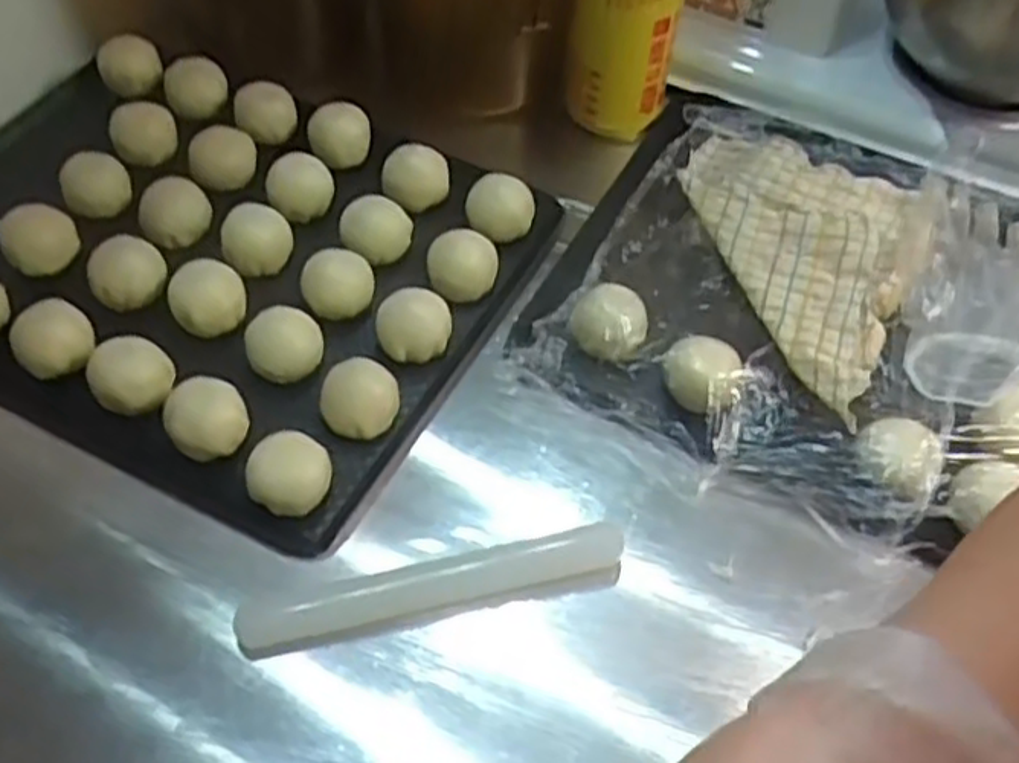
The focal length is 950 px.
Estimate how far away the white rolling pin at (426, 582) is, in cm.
54.4
